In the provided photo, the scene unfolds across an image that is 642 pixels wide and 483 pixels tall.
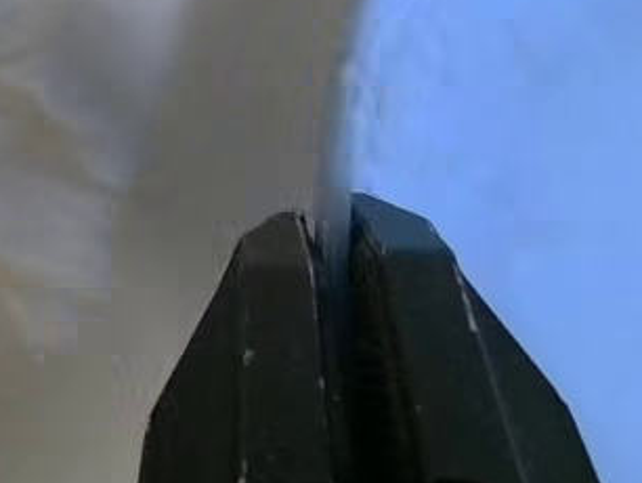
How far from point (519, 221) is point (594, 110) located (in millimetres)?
26

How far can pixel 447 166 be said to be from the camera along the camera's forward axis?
117 millimetres

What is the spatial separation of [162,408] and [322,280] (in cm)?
2.3

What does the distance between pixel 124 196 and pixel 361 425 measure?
8.2cm

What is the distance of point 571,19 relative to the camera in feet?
0.43

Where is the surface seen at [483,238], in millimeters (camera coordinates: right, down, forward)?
(22, -1, 118)

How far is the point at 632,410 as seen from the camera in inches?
4.90

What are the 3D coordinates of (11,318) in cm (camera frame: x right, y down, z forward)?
(-5.0, 1.2, 13.1)

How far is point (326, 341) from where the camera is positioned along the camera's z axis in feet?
0.24

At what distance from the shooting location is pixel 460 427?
0.07m

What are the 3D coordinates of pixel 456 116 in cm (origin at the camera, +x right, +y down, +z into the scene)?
(1.9, -1.8, 11.9)

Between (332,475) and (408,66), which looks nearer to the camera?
(332,475)

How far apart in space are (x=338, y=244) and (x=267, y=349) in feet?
0.07

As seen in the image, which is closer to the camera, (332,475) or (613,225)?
(332,475)

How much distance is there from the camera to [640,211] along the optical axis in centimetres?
13.3

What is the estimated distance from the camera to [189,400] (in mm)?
65

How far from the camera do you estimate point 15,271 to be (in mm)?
132

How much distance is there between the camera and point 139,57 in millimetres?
149

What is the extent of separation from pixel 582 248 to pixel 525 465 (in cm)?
6.7

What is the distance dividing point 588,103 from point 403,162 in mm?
38
